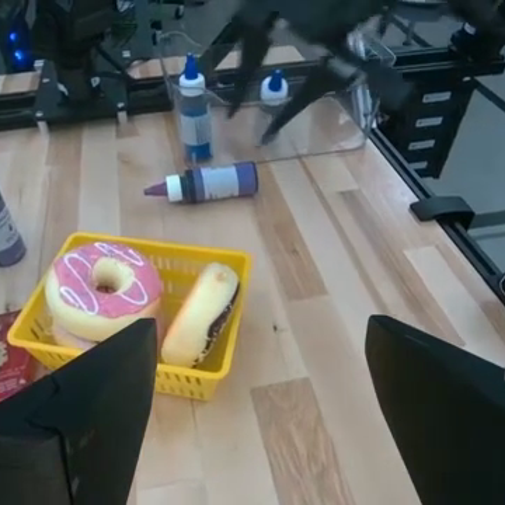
approach-axis distance from the gripper tips to the pink-iced donut (inches): 8.5
lateral move to align with the small purple bottle near (218, 183) (inches; count right as positive): -0.8
the small purple bottle near (218, 183) ahead of fingertips along the gripper's axis (inches): 15.0
